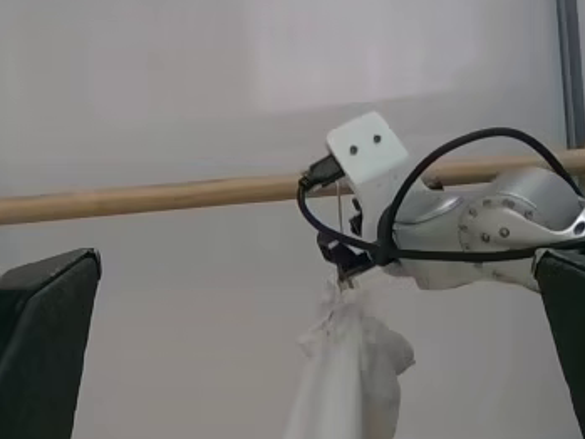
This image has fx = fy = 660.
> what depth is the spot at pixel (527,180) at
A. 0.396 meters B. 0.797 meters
A
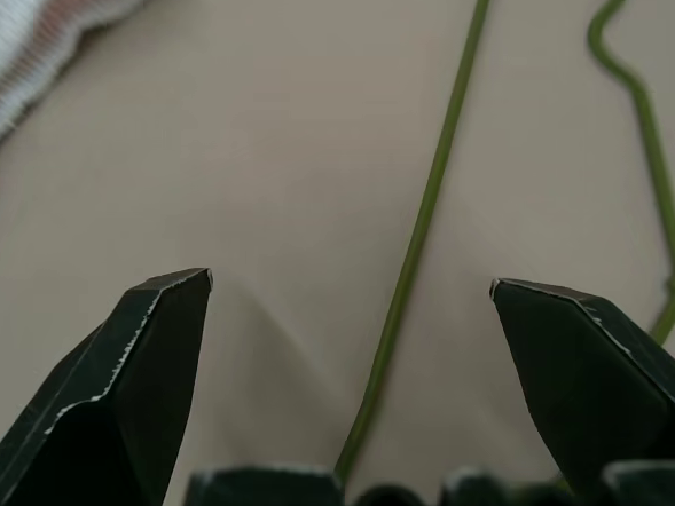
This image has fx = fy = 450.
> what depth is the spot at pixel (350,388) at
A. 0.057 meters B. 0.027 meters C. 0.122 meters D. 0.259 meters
C
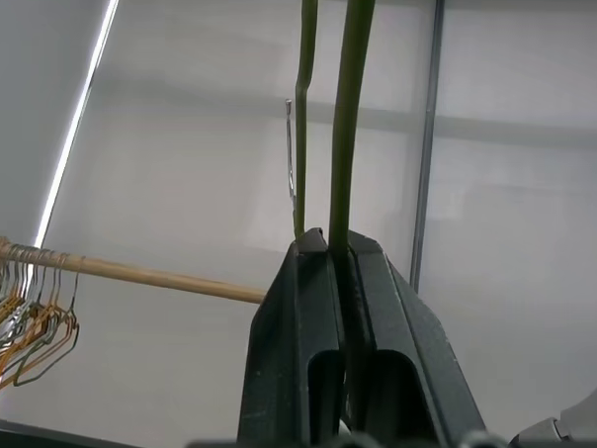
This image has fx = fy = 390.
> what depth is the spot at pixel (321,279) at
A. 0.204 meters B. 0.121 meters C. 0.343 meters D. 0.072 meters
D
